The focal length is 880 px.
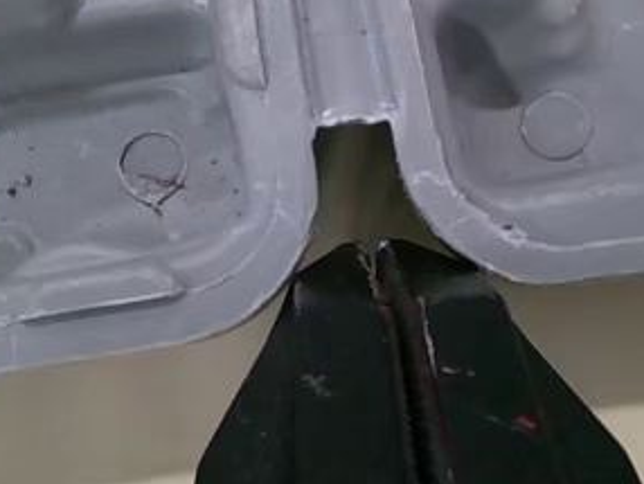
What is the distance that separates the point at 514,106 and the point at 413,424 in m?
0.046

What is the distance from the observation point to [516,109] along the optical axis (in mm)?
101

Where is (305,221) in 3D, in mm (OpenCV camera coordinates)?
(-2, -2, 83)

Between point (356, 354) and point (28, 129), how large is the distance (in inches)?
2.12

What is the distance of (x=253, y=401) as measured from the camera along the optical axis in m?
0.072

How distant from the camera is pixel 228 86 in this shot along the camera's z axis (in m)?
0.087

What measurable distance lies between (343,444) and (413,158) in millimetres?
31

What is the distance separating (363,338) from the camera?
7.6 cm

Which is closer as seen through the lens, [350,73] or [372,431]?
[372,431]

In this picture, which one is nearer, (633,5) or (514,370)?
(514,370)

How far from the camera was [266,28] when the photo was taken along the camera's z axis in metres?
0.087

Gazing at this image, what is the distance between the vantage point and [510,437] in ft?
0.212

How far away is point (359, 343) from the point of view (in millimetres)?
75

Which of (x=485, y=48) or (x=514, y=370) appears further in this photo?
(x=485, y=48)

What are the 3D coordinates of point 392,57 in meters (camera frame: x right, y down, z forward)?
(0.007, -0.018, 0.087)

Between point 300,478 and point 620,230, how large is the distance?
0.135 feet

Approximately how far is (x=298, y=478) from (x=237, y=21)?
47 millimetres

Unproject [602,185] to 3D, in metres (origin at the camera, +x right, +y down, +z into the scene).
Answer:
(0.029, -0.006, 0.091)

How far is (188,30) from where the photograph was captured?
0.097 m

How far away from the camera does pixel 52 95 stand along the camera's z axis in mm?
105

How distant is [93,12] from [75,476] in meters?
0.058
